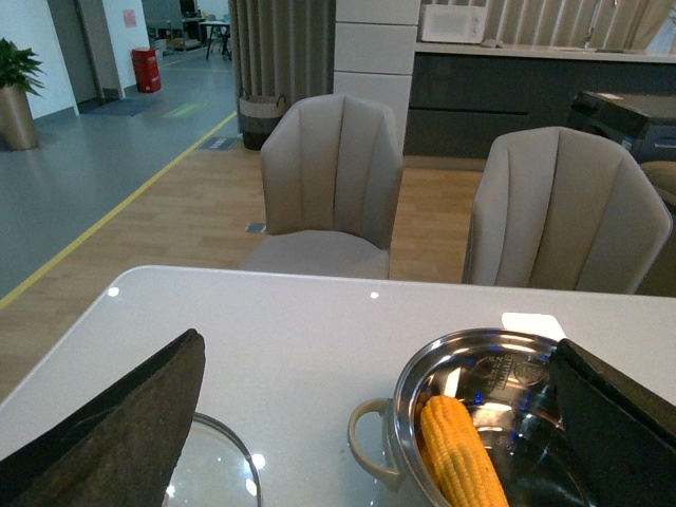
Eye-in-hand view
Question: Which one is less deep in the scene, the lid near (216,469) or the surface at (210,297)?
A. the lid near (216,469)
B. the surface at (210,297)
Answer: A.

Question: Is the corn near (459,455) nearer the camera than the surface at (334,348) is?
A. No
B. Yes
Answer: B.

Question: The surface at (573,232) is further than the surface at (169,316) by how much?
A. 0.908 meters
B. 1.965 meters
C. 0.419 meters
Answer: C.

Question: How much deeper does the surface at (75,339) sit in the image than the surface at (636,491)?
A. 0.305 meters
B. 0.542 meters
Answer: B.

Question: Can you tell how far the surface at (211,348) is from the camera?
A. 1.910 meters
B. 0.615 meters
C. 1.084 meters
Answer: B.

